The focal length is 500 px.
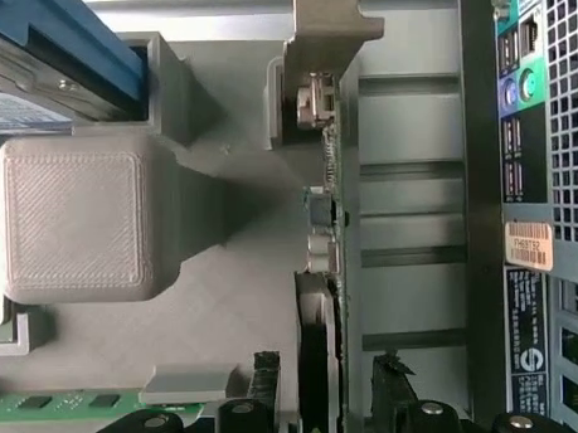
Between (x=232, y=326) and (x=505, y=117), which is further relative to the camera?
(x=232, y=326)

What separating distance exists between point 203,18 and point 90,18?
0.330 feet

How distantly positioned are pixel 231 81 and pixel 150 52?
48mm

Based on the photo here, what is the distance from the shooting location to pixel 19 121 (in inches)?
7.35

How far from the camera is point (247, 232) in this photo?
22.7cm

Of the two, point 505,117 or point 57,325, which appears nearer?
point 505,117

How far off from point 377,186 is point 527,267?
2.91 inches

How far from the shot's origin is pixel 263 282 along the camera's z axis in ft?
0.746

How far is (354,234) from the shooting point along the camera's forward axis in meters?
0.229

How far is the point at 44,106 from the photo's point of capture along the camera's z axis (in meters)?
0.162

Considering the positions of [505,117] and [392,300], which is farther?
[392,300]

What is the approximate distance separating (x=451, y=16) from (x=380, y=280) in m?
0.127

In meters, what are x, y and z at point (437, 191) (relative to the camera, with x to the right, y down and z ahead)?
(0.070, -0.012, 0.230)

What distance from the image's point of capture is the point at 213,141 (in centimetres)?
22.6

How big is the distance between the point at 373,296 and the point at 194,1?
0.160m

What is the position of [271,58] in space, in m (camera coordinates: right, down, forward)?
(-0.008, -0.072, 0.226)

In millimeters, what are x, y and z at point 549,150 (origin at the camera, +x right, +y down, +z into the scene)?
(93, -23, 172)

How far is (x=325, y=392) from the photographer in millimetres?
150

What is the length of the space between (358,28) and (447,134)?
0.456 ft

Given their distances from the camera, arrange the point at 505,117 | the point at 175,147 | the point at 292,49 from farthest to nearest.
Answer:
the point at 175,147, the point at 505,117, the point at 292,49

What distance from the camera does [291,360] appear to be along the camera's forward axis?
228mm

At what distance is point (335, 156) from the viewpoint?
0.148m

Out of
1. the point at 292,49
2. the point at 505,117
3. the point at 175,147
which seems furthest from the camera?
the point at 175,147
